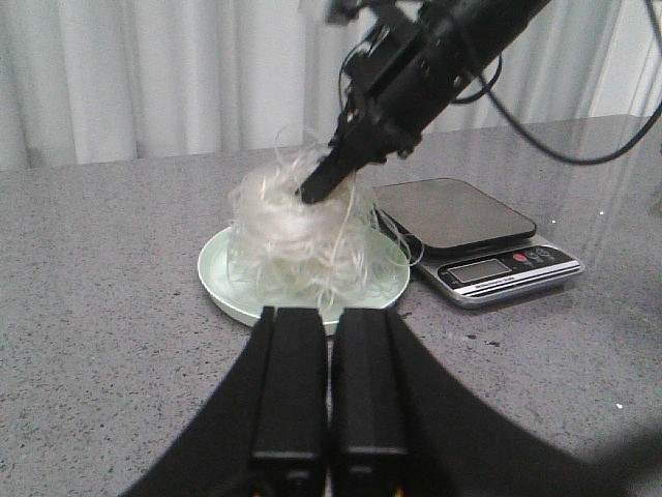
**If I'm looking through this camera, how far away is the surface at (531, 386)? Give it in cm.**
About 34.7 centimetres

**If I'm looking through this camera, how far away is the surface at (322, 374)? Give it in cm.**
About 9.0 centimetres

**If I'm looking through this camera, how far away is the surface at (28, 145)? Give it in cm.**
About 67.1 centimetres

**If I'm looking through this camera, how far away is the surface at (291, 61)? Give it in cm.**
About 74.1 centimetres

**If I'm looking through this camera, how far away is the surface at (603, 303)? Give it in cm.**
About 43.7 centimetres

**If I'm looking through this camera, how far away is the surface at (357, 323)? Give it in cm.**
About 10.9 centimetres

